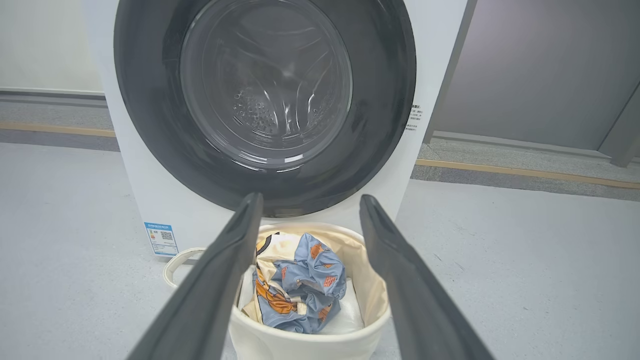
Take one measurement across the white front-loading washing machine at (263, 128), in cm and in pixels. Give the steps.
Real span ≈ 60.1 cm
Edges: (114, 128), (426, 128)
Span in pixels = 426 - 114 = 312 px
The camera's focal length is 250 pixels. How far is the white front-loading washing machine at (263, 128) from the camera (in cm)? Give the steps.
Depth = focal length × real span / span in pixels = 250 × 60.1 / 312 = 48.2 cm
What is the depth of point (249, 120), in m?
0.495
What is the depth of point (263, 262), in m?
0.446
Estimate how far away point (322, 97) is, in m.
0.448
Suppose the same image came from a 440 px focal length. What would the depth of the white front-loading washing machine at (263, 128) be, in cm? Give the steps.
Depth = focal length × real span / span in pixels = 440 × 60.1 / 312 = 84.8 cm
